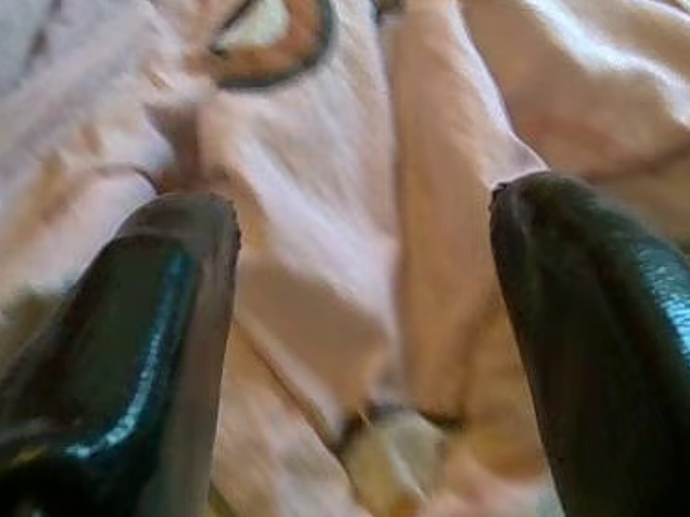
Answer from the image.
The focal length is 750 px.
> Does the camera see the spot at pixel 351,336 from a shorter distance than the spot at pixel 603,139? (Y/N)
Y
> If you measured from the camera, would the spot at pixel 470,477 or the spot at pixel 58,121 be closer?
the spot at pixel 470,477
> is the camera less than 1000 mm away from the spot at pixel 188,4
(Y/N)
Y
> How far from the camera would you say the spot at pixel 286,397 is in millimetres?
305 mm
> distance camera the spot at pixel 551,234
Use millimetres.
79 mm
